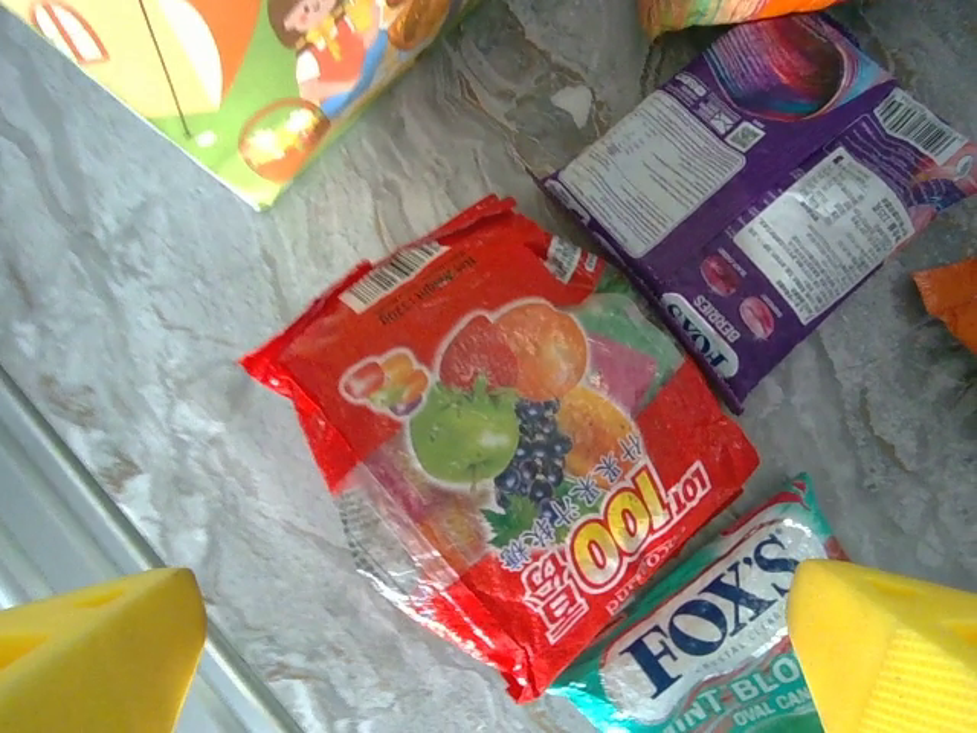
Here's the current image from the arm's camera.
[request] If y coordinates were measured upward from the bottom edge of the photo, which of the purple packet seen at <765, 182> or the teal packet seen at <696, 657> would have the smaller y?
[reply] the teal packet
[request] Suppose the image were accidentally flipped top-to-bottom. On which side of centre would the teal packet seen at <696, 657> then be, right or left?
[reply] right
